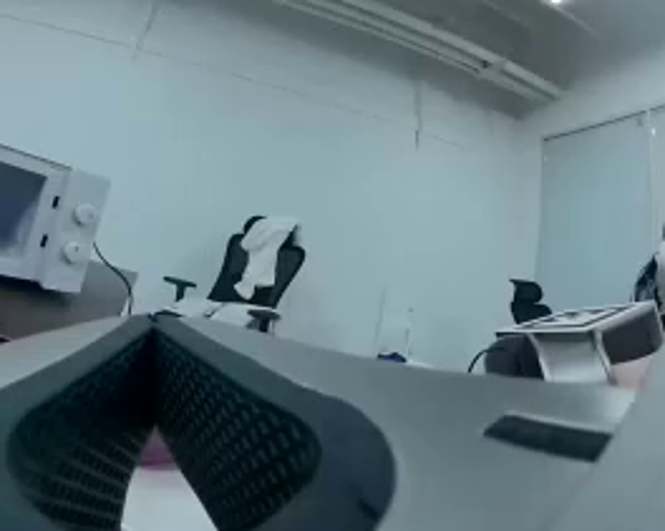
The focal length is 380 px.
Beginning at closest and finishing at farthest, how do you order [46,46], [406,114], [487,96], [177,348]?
[177,348] < [46,46] < [406,114] < [487,96]

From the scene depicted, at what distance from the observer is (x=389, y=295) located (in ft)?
8.391

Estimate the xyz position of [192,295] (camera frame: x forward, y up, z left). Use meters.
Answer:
(2.315, -0.217, 0.823)

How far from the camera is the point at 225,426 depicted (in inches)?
3.46

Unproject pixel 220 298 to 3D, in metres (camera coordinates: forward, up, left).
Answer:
(2.239, -0.209, 0.625)

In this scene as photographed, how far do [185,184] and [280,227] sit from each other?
73.0 centimetres

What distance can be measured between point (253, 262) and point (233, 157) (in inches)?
31.28

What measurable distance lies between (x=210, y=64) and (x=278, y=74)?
21.12 inches

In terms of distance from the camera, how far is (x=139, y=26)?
207.9 cm

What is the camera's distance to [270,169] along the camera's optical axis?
8.773ft

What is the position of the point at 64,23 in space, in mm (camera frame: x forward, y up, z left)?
(1801, 1626, 1775)

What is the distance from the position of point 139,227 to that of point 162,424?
2.474m

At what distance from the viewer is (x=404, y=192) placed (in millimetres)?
3248

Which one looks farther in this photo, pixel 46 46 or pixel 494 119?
pixel 494 119

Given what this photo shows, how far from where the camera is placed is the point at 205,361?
0.089m

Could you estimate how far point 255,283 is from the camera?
7.307ft

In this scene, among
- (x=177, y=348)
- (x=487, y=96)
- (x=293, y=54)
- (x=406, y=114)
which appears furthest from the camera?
(x=487, y=96)

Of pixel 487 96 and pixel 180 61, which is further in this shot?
pixel 487 96

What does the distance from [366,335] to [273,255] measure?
1223 millimetres

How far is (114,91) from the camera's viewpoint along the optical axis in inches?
81.38

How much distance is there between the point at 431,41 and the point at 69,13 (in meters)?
2.837

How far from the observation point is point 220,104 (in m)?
2.442

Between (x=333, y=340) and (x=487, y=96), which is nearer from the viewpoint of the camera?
(x=333, y=340)
